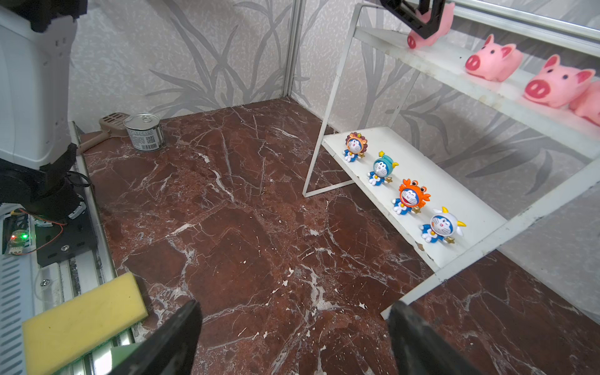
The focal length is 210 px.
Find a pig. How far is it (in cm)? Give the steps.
Location: (494, 63)
Opposite edges: (480, 49), (510, 75)
Apparent size = √((510 - 480)² + (75 - 49)²) = 40 px
Real size ≈ 3.8 cm
Distance from the camera = focal length × real size / apparent size = 210 × 3.8 / 40 = 19.9 cm
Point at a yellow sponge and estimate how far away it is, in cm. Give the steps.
Location: (63, 332)
Opposite edges: (69, 301), (92, 349)
Apparent size = √((92 - 69)² + (349 - 301)²) = 53 px
Real size ≈ 7.1 cm
Distance from the camera = focal length × real size / apparent size = 210 × 7.1 / 53 = 28.1 cm
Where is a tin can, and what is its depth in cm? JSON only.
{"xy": [142, 124], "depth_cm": 52.0}
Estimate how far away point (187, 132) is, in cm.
62.7
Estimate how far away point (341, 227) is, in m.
0.490
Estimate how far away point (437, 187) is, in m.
0.376
